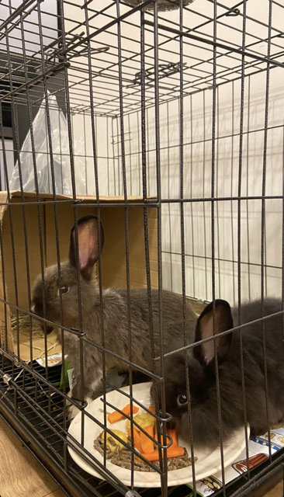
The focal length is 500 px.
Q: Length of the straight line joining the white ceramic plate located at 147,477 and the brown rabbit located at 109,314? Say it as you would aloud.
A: thirty-five centimetres
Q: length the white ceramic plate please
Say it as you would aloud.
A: twenty-one centimetres
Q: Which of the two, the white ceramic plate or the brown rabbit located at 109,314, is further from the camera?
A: the brown rabbit
